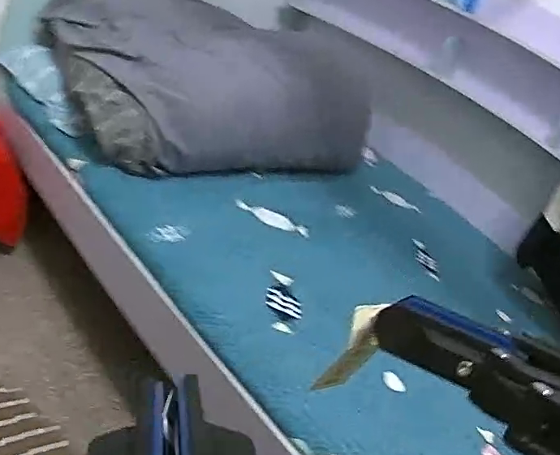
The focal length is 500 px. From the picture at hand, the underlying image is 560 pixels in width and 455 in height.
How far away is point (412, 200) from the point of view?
5.242 ft

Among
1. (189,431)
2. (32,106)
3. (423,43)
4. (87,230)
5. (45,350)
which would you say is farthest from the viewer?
(423,43)

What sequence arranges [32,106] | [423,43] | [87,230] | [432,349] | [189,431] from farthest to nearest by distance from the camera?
[423,43]
[32,106]
[87,230]
[432,349]
[189,431]

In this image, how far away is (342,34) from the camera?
6.112 ft

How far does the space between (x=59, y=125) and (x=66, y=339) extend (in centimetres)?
54.7

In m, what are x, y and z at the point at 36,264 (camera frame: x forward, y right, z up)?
(1.318, -0.701, -0.104)

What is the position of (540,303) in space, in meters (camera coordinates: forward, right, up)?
(1.376, 0.814, -0.210)

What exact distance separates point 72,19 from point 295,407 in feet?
3.753

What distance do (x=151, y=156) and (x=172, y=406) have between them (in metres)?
0.987

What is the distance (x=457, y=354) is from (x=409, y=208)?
142.9 cm

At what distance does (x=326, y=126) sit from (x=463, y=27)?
66.6 centimetres

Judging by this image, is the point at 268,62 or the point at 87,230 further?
the point at 268,62

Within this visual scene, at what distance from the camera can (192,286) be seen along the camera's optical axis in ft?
2.780

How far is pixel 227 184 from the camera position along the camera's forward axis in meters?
1.209

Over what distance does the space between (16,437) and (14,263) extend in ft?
4.016

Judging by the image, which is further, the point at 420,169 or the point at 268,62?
the point at 420,169

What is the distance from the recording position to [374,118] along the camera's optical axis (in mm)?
1858

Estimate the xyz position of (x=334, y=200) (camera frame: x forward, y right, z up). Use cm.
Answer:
(137.6, 15.3, 7.4)

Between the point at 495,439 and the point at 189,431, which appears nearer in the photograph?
the point at 189,431

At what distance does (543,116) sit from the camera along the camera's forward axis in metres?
1.393

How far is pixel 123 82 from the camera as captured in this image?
3.334ft

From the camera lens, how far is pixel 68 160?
3.487ft

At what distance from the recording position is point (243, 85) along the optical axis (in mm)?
1174
